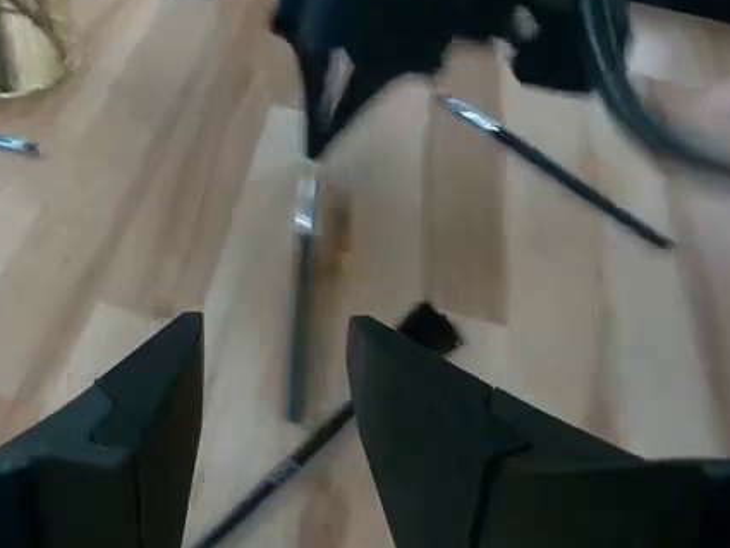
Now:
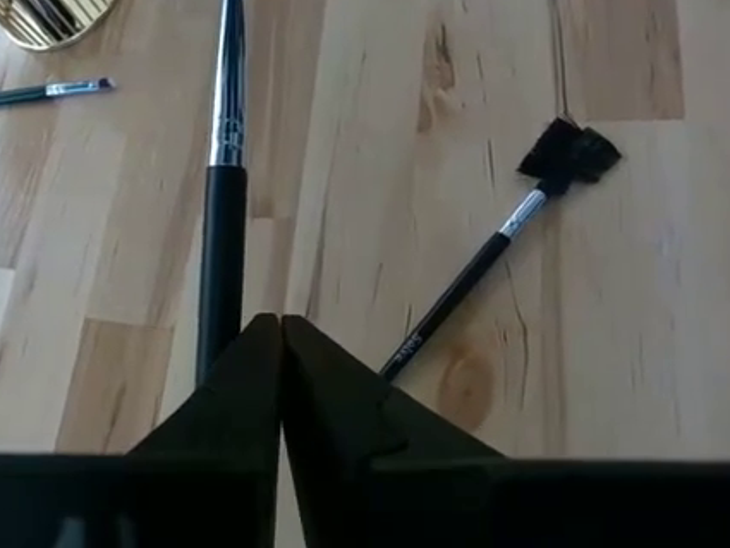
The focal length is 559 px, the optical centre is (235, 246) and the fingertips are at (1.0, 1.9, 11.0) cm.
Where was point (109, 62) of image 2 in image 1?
[39, 130]
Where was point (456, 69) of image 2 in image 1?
[353, 239]
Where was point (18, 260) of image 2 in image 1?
out of view
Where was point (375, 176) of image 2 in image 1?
[275, 306]
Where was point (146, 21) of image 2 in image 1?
[88, 108]
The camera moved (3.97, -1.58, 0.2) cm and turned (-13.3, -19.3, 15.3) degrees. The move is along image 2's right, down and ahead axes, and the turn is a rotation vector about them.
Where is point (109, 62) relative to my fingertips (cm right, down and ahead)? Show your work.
Same point in image 1: (39, 130)
Lens distortion: small
Without the rotation = (39, 130) rotated by (13.3, 19.3, -15.3) degrees = (187, 32)
Disparity in x = 187 − 109 = 78 px
Pixels from centre = 187 − 235 = -48 px
Depth = (focal length × move right − pixels from centre × move ahead) ÷ disparity = (559 × 3.97 − (-48) × 0.2) ÷ 78 = (2219.23 − (-9.6)) ÷ 78 = 2228.83 ÷ 78 = 28.6 cm
Right of the camera = (x − centre x) × depth ÷ focal length = (109 − 235) × 28.6 ÷ 559 = -6.4 cm
Down from the camera = (y − centre y) × depth ÷ focal length = (62 − 246) × 28.6 ÷ 559 = -9.4 cm
Offset = (right, down, depth) − fingertips = (-6.4, -9.4, 28.6) − (1.0, 1.9, 11.0) = (-7.4, -11.3, 17.6) cm
Would the fingertips close on that exact spot? no
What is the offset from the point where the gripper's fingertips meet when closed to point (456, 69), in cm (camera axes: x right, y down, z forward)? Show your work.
Same point in image 1: (353, 239)
Lens distortion: small
Without the rotation = (353, 239) rotated by (13.3, 19.3, -15.3) degrees = (555, 30)
Disparity in x = 555 − 456 = 99 px
Pixels from centre = 555 − 235 = 320 px
Depth = (focal length × move right − pixels from centre × move ahead) ÷ disparity = (559 × 3.97 − 320 × 0.2) ÷ 99 = (2219.23 − 64) ÷ 99 = 2155.23 ÷ 99 = 21.8 cm
Right of the camera = (x − centre x) × depth ÷ focal length = (456 − 235) × 21.8 ÷ 559 = 8.6 cm
Down from the camera = (y − centre y) × depth ÷ focal length = (69 − 246) × 21.8 ÷ 559 = -6.9 cm
Offset = (right, down, depth) − fingertips = (8.6, -6.9, 21.8) − (1.0, 1.9, 11.0) = (7.6, -8.8, 10.8) cm
Would the fingertips close on that exact spot? no
